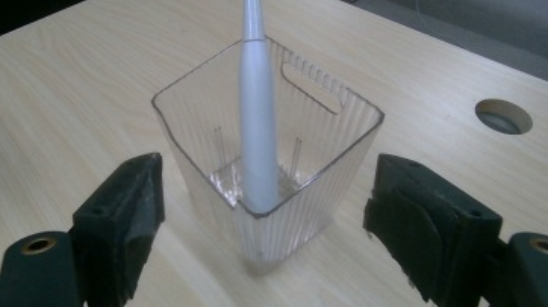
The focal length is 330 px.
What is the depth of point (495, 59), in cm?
111.0
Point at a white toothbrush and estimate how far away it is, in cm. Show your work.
Pixel: (258, 121)
Endpoints: (240, 91), (272, 90)
Size in the image = √((272 - 240)² + (91 - 90)²) = 32 px
True size ≈ 1.9 cm
Depth = focal length × true size / size in the image = 330 × 1.9 / 32 = 19.6 cm
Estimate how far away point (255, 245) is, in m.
0.19
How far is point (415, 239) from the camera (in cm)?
8.0
